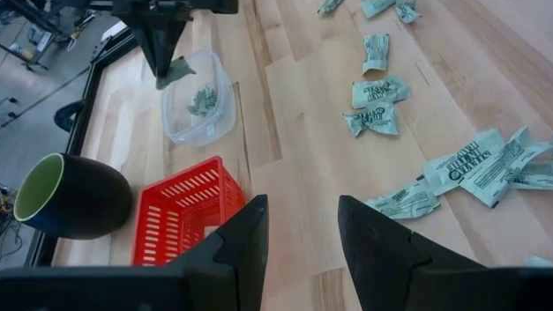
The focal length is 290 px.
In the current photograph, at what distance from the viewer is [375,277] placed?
0.246 feet

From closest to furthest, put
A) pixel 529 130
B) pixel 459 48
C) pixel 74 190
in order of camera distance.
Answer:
pixel 529 130
pixel 459 48
pixel 74 190

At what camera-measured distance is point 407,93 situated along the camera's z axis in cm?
28.3

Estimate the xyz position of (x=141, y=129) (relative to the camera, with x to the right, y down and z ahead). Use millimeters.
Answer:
(-228, -45, 483)

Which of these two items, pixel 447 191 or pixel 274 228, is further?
pixel 274 228

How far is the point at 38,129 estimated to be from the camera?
9.347ft

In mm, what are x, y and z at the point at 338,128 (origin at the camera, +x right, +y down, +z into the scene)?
(66, -29, 304)

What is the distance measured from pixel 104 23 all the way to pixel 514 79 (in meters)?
4.04

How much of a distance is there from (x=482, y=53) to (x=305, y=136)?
186mm

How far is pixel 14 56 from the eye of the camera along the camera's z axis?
3717 mm

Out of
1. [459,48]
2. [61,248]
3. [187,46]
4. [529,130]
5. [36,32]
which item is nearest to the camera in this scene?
[529,130]

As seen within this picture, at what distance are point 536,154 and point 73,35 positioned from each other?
4.46m

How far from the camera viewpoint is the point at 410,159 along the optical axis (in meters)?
0.26

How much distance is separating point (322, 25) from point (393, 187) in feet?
0.82

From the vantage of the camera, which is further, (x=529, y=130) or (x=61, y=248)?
(x=61, y=248)

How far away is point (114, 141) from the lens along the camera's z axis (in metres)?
0.51

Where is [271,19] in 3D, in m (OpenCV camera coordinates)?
(-0.008, -0.214, 0.450)

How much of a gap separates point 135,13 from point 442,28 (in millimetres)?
329

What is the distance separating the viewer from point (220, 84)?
1.154ft

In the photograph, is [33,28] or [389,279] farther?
[33,28]

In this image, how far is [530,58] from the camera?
245 millimetres

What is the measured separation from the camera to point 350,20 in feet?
1.21

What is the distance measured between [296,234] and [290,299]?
56mm
